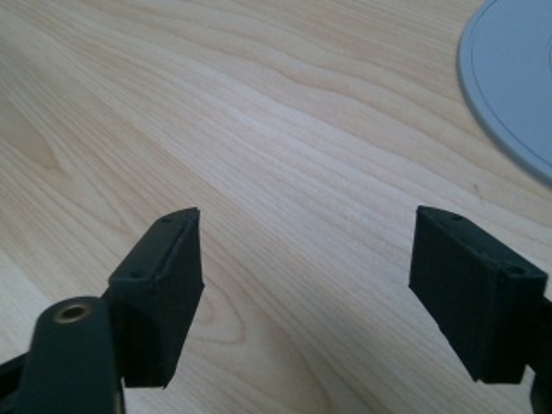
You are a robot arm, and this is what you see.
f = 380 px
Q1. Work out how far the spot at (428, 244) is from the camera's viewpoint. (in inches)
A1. 3.6 in

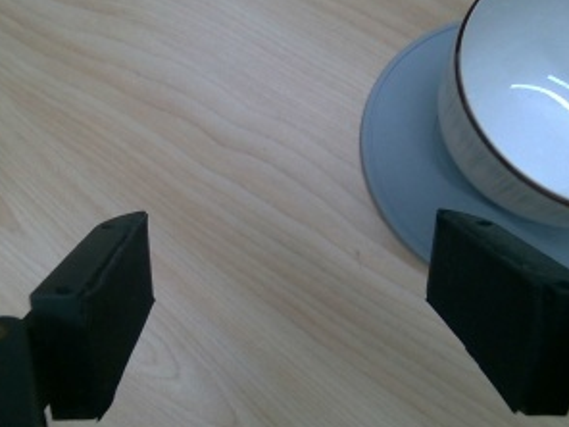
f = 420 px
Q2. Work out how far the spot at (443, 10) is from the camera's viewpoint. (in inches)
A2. 10.2 in

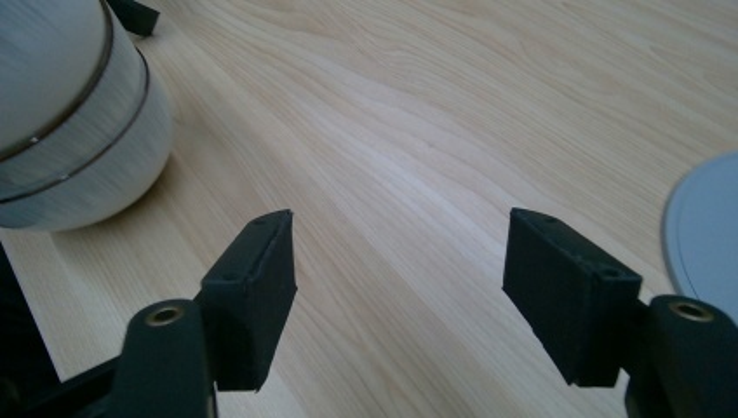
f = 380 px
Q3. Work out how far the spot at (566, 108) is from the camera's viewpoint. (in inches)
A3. 10.0 in

